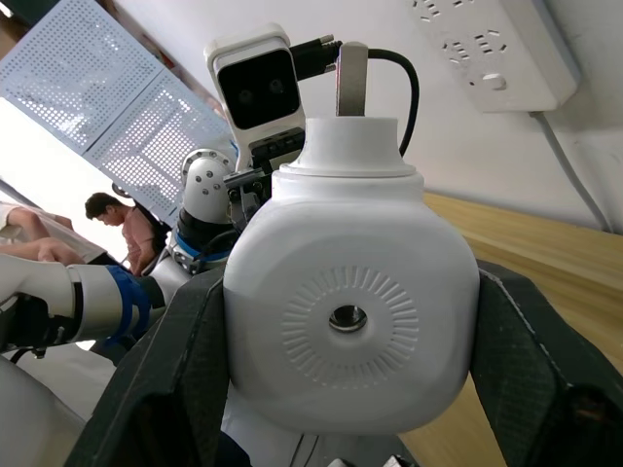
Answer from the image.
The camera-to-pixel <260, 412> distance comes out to 8.6 centimetres.
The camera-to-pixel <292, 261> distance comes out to 7.9 centimetres.
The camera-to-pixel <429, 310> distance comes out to 8.1 centimetres.
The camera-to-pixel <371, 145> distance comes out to 8.2 centimetres.
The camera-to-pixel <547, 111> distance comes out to 31.0 centimetres.
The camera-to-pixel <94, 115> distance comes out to 136.0 centimetres.
